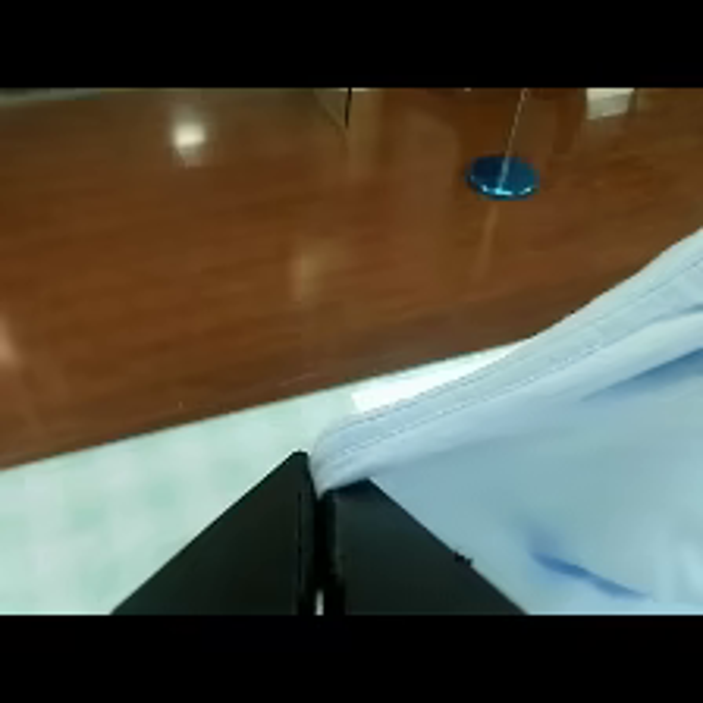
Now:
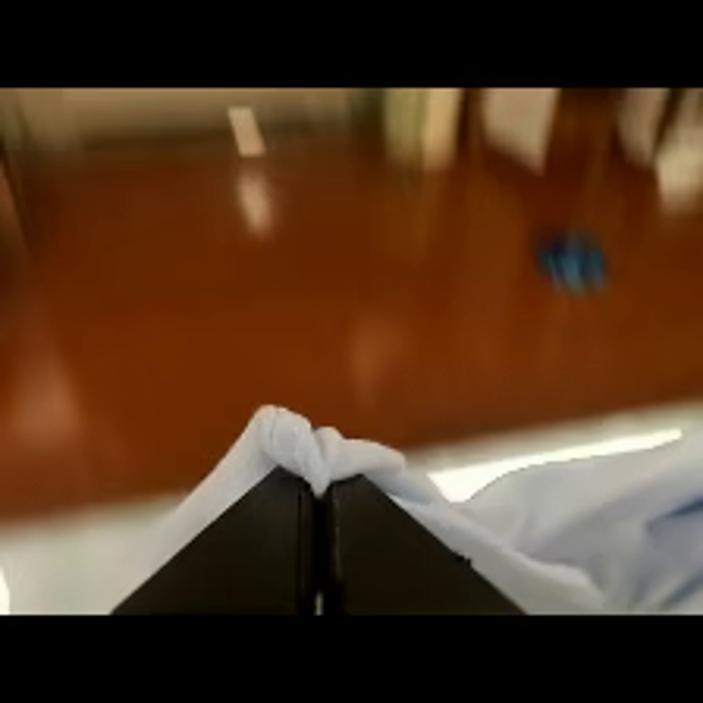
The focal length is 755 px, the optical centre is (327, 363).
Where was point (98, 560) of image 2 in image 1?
[75, 508]
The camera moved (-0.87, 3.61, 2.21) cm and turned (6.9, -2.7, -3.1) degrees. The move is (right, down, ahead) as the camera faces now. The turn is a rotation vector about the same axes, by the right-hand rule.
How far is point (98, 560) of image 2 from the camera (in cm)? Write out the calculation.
Match in image 1: (75, 508)
Lens distortion: small
With the camera's turn undone = (75, 508) rotated by (-6.9, 2.7, 3.1) degrees = (97, 589)
Shift in y = 589 - 560 = 29 px
Pixels from centre = 589 - 363 = 226 px
Depth = (focal length × move down - pixels from centre × move ahead) / shift = (755 × 3.61 - 226 × 2.21) / 29 = (2725.55 - 499.46) / 29 = 2226.09 / 29 = 76.8 cm
